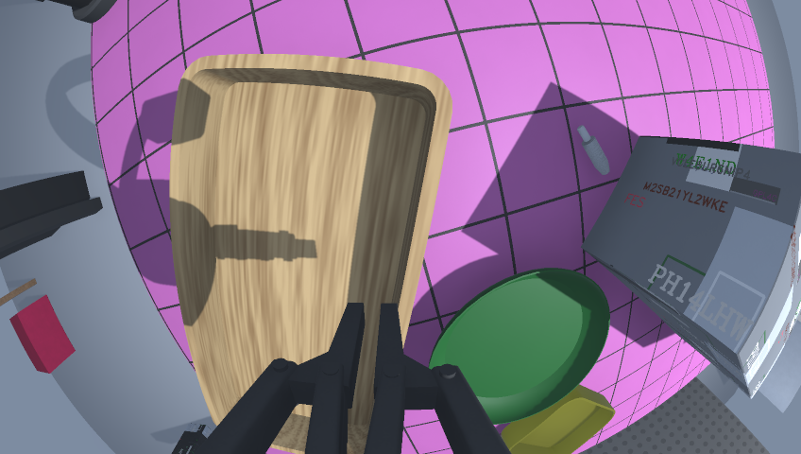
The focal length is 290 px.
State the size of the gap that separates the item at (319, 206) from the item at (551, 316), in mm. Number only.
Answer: 23
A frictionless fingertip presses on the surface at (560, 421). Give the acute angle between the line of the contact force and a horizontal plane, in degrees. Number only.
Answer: 90
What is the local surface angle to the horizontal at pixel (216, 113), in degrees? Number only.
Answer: 90
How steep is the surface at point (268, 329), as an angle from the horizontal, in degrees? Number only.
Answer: 0
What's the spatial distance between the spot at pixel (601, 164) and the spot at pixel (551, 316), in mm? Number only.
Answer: 114
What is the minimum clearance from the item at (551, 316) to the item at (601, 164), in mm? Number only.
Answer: 68
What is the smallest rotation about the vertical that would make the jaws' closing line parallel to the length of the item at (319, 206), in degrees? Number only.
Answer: 80
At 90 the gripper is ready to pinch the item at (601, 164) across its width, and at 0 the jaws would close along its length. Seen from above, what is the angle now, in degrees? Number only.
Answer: 47
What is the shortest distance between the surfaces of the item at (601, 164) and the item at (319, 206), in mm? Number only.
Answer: 93
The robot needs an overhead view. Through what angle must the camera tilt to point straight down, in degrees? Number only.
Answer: 16
